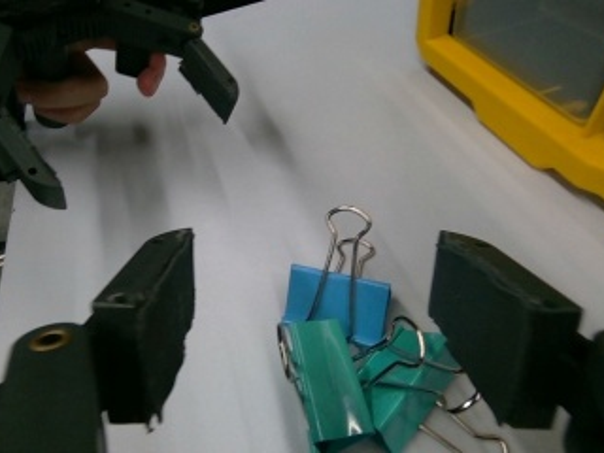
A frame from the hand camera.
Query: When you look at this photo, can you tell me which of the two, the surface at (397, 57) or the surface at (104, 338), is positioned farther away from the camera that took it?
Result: the surface at (397, 57)
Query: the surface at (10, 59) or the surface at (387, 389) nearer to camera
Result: the surface at (387, 389)
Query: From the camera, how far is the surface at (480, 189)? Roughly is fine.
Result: ~22 centimeters
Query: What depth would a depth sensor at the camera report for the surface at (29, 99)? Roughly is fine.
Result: ~22 centimeters
